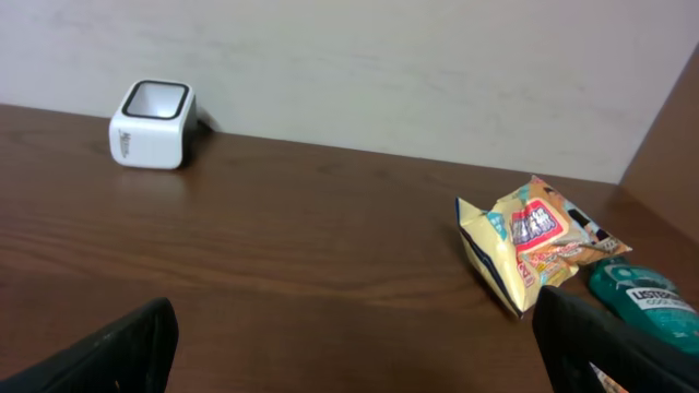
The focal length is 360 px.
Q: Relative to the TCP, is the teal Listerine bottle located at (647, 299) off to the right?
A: Yes.
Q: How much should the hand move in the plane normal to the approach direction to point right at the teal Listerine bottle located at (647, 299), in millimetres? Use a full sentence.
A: To center the teal Listerine bottle located at (647, 299) on the tool axis, the gripper moves 281 mm to the right and 155 mm down.
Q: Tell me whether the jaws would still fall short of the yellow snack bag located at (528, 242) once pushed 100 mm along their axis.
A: Yes.
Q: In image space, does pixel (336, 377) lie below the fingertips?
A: Yes.
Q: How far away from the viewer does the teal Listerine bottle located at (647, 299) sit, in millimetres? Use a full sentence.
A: The teal Listerine bottle located at (647, 299) has a depth from the camera of 329 mm.
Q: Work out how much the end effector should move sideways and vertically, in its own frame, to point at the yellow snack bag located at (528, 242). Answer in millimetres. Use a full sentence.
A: To center the yellow snack bag located at (528, 242) on the tool axis, the gripper moves 197 mm to the right and 137 mm down.
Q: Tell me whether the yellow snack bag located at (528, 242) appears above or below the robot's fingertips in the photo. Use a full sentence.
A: The yellow snack bag located at (528, 242) appears above the robot's fingertips in the photo.
